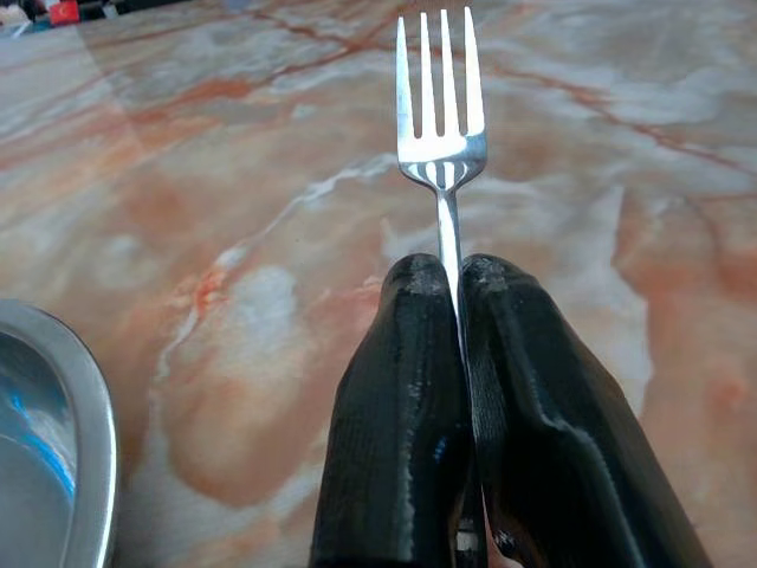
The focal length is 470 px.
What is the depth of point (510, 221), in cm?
21.0
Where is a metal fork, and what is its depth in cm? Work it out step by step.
Location: (442, 162)
Edge pixels: (405, 175), (483, 168)
Apparent span = √((483 - 405)² + (175 - 168)²) = 78 px
Real span ≈ 2.0 cm
Distance from the camera = focal length × real span / apparent span = 470 × 2.0 / 78 = 12.1 cm
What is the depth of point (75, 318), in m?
0.200
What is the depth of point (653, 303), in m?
0.169
